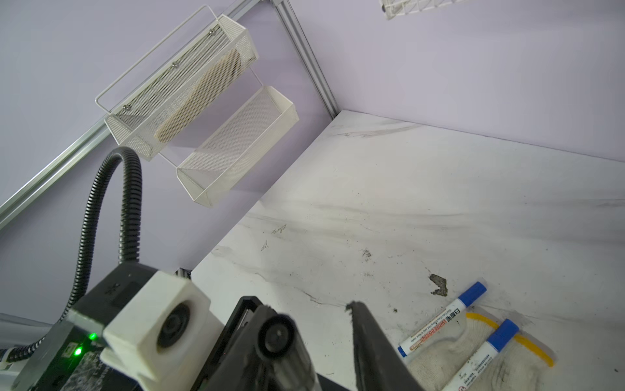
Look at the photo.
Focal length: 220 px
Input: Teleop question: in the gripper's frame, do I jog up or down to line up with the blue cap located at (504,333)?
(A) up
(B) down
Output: (B)
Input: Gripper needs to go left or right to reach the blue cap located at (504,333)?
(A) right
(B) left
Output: (A)
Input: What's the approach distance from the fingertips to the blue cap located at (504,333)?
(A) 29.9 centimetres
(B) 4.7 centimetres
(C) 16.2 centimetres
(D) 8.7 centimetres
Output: (D)
